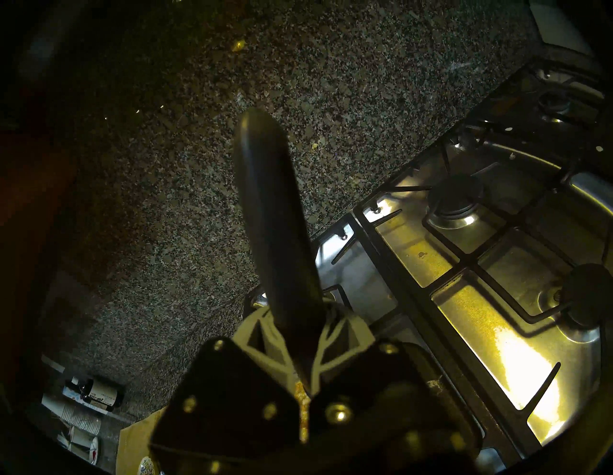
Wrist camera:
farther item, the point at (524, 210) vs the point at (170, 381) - The point at (170, 381).
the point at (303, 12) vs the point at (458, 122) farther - The point at (458, 122).
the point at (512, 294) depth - 218 millimeters.
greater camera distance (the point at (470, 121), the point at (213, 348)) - The point at (470, 121).
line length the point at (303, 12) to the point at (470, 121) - 355 millimeters.
